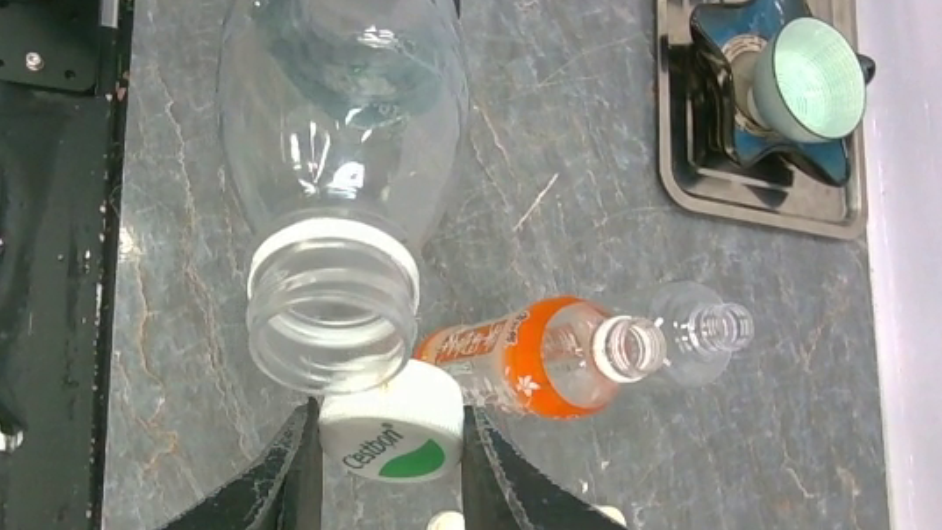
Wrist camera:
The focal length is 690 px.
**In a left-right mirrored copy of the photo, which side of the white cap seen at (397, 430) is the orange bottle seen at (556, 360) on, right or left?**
left

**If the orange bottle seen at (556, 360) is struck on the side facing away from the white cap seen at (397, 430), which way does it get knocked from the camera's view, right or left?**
left

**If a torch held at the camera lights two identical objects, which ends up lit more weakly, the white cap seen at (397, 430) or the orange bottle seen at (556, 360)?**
the orange bottle

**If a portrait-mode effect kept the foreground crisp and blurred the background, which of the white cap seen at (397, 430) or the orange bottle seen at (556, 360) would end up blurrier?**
the orange bottle

